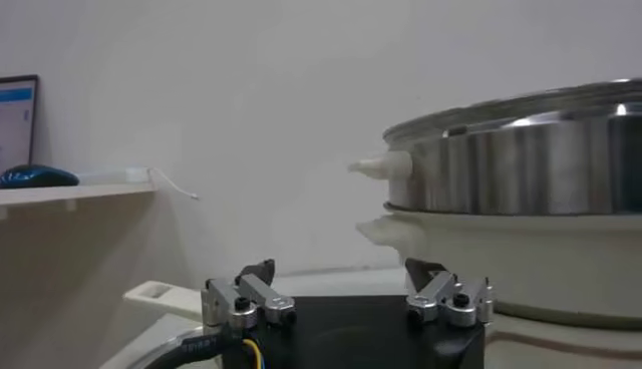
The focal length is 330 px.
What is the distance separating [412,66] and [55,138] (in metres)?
0.811

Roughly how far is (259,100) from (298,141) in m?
0.118

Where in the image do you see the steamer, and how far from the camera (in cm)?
[522, 192], 20.9 cm

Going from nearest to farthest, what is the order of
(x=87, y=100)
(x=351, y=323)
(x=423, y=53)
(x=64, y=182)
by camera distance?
(x=351, y=323) < (x=64, y=182) < (x=423, y=53) < (x=87, y=100)

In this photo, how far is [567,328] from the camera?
0.204 m

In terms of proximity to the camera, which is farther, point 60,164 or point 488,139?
point 60,164

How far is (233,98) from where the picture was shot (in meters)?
0.686

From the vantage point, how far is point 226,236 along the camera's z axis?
2.330ft

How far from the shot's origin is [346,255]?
0.675 metres

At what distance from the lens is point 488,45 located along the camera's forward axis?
626mm

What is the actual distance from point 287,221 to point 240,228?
0.105 meters

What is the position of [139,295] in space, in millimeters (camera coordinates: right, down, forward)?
(-196, 114, 347)

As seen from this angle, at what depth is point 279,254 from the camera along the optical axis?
2.280 feet

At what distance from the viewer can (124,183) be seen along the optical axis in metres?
0.683

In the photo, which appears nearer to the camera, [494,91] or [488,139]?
[488,139]

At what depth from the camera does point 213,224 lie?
0.713 m

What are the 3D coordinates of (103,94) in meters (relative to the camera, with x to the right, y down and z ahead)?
(-0.492, -0.207, 0.728)

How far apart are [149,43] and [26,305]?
698 millimetres
